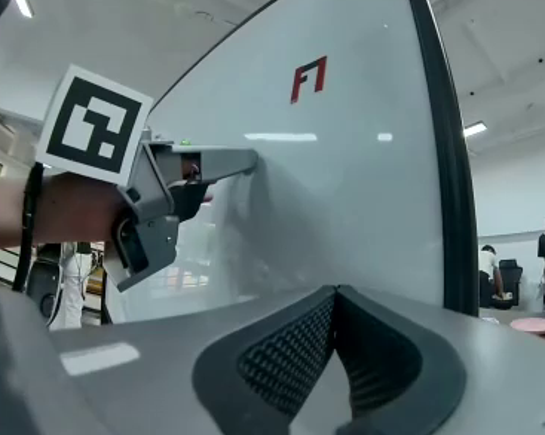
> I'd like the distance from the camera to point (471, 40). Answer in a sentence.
The estimated depth of point (471, 40) from the camera is 129 cm.
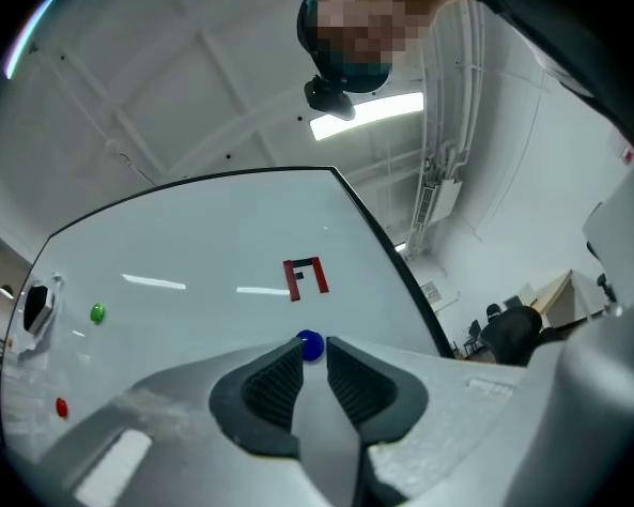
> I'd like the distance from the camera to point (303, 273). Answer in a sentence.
The estimated depth of point (303, 273) from the camera is 20 cm.
